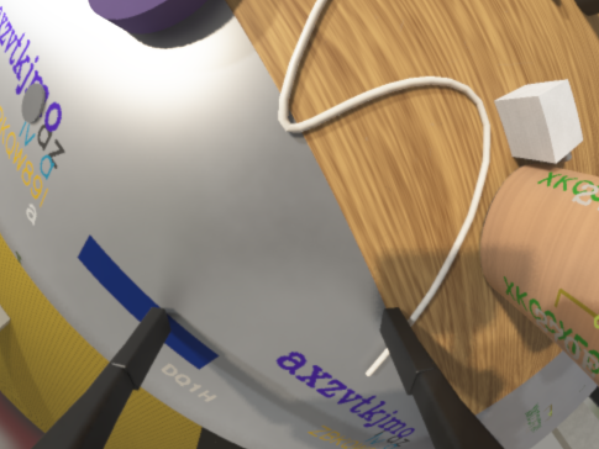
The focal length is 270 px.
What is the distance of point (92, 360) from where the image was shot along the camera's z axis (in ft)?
3.363

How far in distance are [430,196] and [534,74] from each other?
0.099m

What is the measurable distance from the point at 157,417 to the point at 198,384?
1652 millimetres

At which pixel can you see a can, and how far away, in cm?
(563,273), 5.9 cm

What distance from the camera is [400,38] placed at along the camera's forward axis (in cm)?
8.8

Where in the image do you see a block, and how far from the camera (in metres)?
(540, 121), 0.073 metres

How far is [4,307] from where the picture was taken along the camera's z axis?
940 millimetres

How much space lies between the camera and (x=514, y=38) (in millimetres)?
85

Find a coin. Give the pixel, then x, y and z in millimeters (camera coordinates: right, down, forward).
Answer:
(32, 102), at (-145, -67, 84)

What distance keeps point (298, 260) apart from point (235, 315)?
0.042 meters

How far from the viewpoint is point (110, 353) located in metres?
0.132

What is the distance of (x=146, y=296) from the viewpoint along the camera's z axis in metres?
0.120

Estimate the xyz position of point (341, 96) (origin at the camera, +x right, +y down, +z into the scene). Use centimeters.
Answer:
(1.6, -4.9, 9.6)

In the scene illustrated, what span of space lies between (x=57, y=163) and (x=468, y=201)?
0.675 feet

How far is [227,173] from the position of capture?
0.104 metres

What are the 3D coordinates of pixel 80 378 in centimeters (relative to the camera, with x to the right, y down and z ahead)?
(-134.2, 93.9, 107.9)

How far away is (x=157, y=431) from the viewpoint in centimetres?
121.0
